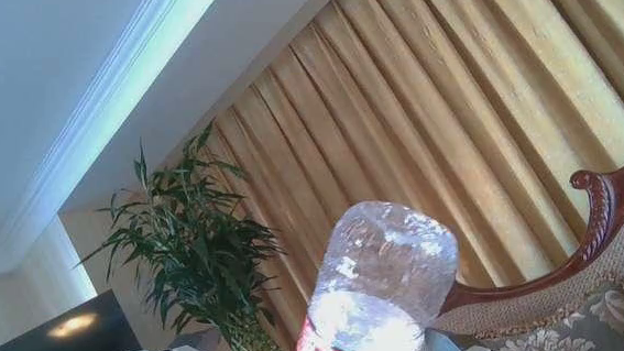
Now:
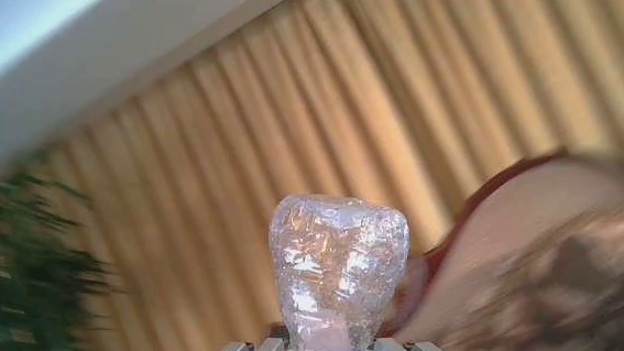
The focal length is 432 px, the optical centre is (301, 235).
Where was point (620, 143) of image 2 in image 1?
out of view
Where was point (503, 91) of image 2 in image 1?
out of view
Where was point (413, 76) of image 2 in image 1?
out of view
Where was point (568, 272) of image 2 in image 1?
out of view
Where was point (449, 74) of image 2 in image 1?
out of view
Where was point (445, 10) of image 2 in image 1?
out of view
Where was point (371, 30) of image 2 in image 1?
out of view
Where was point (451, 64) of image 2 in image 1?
out of view
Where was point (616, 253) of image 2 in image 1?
out of view
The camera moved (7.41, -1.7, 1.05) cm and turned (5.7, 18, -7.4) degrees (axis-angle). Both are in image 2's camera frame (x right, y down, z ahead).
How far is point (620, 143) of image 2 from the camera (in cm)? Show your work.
In image 1: out of view, so can't triangulate
Depth by eye ~ 158.4 cm
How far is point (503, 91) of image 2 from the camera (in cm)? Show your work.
In image 1: out of view, so can't triangulate
Depth by eye ~ 167.9 cm
